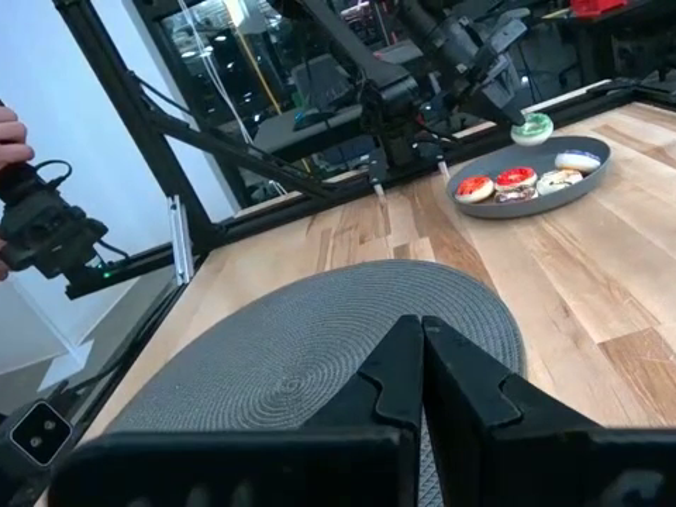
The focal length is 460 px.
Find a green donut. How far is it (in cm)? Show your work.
Location: (531, 130)
Endpoints: (511, 128), (552, 130)
Span in pixels = √((552 - 511)² + (130 - 128)²) = 41 px
True span ≈ 5.0 cm
Distance = focal length × true span / span in pixels = 460 × 5.0 / 41 = 56.1 cm
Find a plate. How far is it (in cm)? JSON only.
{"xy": [585, 176], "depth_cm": 51.0}
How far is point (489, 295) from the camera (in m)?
0.39
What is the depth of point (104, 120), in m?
2.97
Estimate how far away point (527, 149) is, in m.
0.64
